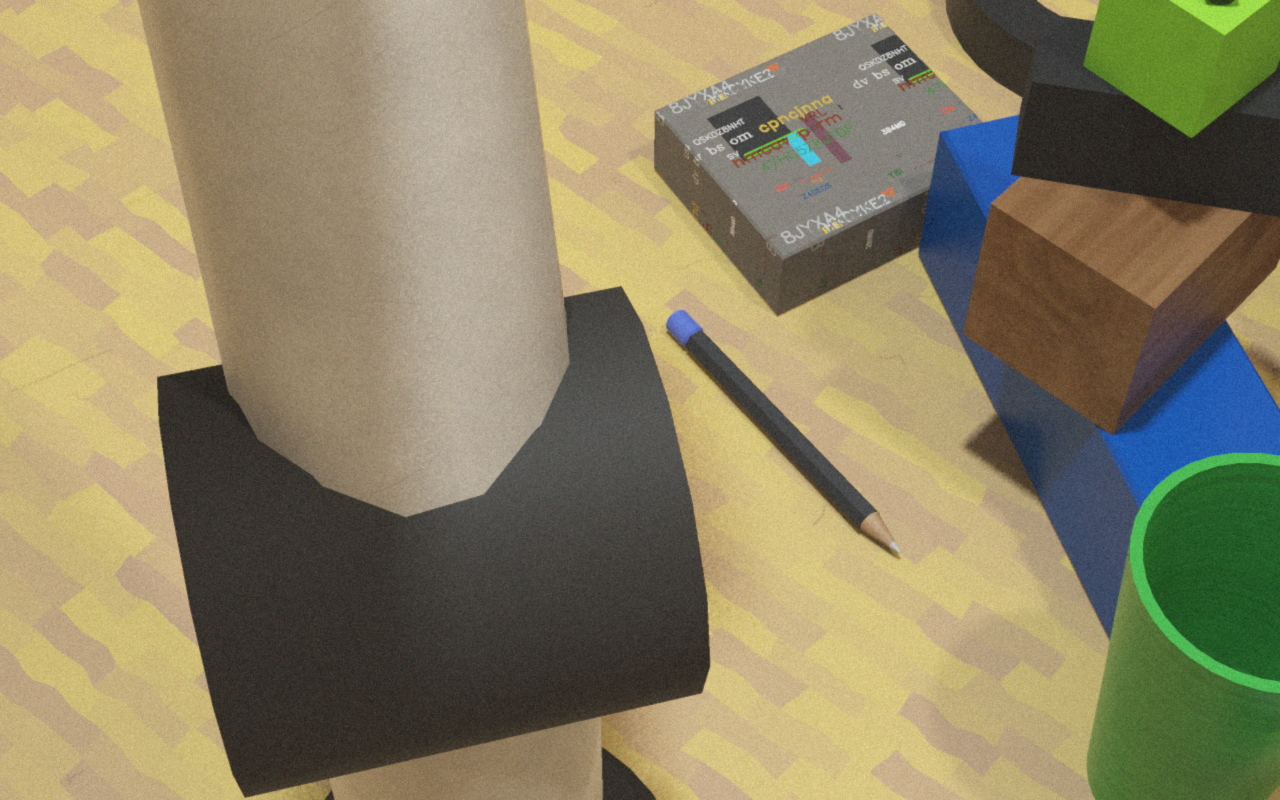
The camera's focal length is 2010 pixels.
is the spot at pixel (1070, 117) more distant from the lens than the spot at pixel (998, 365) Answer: nope
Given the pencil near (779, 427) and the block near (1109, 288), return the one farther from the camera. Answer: the pencil
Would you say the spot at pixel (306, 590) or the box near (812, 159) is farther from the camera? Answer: the box near (812, 159)
